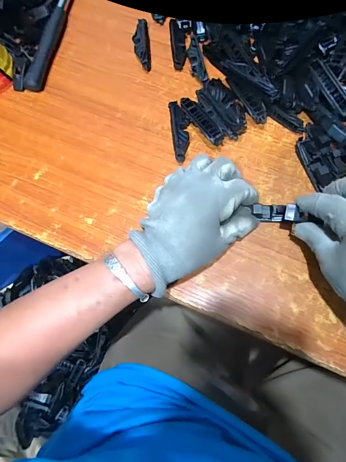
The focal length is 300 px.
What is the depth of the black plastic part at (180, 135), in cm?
36.6
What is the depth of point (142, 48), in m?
0.40
